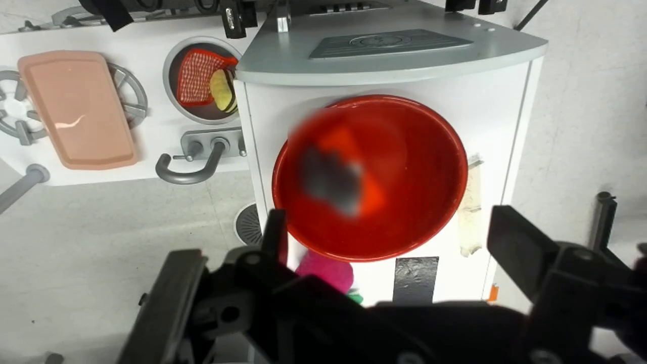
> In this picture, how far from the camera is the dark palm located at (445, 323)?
8.9 cm
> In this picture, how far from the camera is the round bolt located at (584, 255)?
11.5 cm
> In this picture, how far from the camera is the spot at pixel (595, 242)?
148.8 cm
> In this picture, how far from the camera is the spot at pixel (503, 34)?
33.2 cm
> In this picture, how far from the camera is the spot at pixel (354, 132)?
33.1 cm
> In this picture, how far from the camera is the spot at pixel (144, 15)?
66.6 cm
